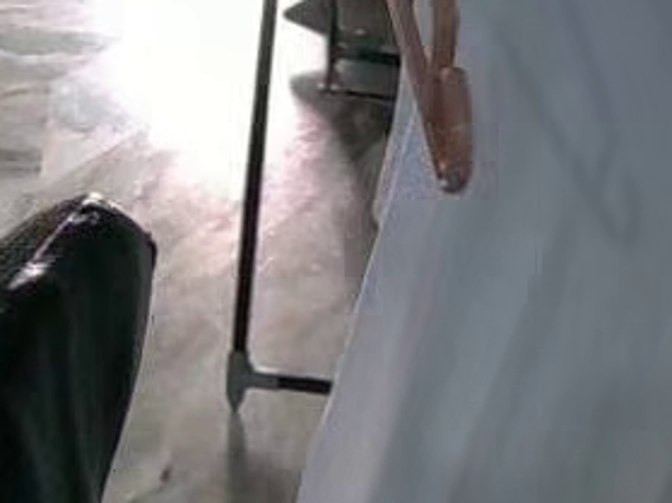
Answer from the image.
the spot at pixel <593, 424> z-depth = 43 centimeters.
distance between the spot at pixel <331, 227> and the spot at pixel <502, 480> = 78 centimeters.
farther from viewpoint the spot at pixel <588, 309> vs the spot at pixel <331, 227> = The spot at pixel <331, 227>.
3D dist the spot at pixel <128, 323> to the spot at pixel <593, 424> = 36 centimeters.
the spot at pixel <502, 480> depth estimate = 48 centimeters.
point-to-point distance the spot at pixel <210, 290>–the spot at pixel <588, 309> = 76 centimeters.
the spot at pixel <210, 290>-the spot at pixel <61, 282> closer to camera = The spot at pixel <61, 282>.
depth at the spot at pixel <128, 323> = 10 centimeters.
